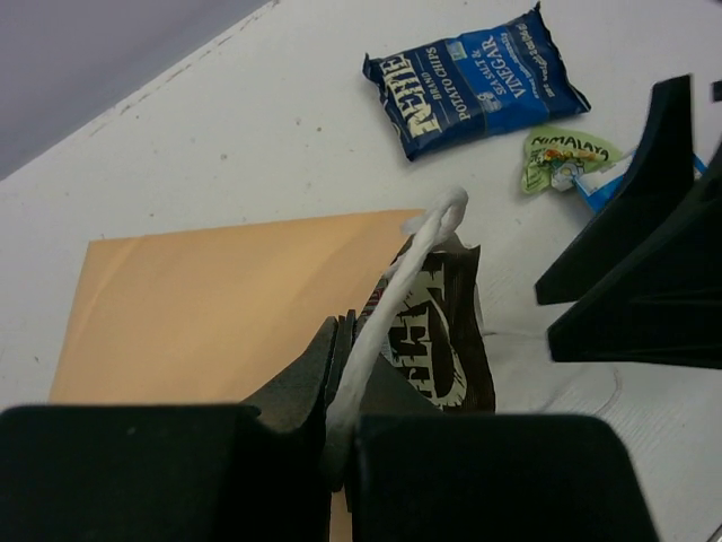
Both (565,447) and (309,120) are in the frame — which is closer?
(565,447)

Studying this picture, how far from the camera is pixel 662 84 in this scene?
0.200 m

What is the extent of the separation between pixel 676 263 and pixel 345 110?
405 millimetres

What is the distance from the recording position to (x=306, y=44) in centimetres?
52.9

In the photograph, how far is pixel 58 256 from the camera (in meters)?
0.455

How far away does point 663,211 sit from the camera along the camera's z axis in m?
0.211

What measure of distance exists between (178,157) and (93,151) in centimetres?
10.7

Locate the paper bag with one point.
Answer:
(226,295)

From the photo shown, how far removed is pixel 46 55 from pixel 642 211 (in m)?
0.593

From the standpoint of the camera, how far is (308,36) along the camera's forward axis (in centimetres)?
53.5

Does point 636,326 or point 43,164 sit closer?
point 636,326

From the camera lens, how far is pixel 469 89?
17.61 inches

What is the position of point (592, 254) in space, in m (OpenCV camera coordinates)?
(0.116, -0.010, 0.225)

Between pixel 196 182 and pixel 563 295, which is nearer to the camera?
pixel 563 295

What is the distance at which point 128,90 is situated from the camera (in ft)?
1.758

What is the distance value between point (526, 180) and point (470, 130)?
0.243 feet

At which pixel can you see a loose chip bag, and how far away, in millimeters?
(475, 85), 450 millimeters

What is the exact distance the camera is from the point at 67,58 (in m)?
0.492

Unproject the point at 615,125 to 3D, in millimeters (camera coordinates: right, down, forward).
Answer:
(256, -154, 451)
